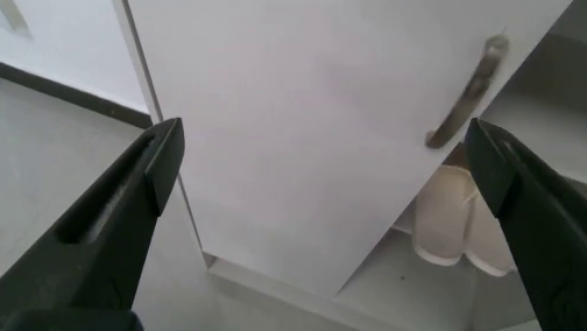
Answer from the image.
Going straight from the surface at (393, 244) to the surface at (556, 126) covers 37.9cm.
Going straight from the surface at (20, 245) to the surface at (155, 255) covers 27.0cm.
The surface at (155, 255) has a depth from the camera of 77.0cm.
From the lens, the surface at (556, 126) is about 36.3cm away.
